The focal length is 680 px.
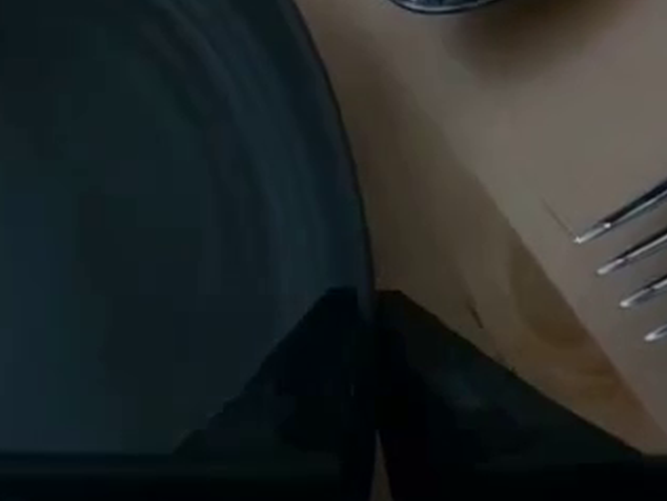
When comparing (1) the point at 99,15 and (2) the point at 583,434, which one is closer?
(2) the point at 583,434

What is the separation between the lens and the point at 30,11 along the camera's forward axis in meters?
0.145

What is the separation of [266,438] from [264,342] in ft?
0.220

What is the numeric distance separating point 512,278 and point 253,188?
0.050m

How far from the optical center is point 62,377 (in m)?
0.144

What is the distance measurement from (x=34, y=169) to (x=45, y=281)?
25 millimetres

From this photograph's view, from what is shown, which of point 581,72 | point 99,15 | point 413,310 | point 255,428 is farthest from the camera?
point 99,15

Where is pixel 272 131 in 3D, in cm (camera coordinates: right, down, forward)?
(-1.1, -2.2, 12.5)

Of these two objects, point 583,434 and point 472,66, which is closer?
point 583,434

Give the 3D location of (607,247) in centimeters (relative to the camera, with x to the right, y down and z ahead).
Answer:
(4.5, -0.1, 11.4)

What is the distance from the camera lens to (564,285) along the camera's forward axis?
0.117m

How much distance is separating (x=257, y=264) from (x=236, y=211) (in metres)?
0.011

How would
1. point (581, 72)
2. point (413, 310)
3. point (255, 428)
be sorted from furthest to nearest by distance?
point (581, 72) > point (413, 310) > point (255, 428)

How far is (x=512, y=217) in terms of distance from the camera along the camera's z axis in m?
0.123

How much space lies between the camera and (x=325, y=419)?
6.6 cm

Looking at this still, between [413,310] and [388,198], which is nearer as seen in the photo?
[413,310]

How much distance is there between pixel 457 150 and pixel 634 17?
0.122ft

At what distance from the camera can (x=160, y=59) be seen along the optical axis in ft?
0.445

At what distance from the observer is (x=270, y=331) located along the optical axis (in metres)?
0.128

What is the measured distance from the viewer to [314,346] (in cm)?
8.3

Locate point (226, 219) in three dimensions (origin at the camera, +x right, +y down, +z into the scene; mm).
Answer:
(-21, -6, 133)

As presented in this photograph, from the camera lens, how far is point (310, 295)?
0.123m

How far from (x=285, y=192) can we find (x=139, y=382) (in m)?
0.050
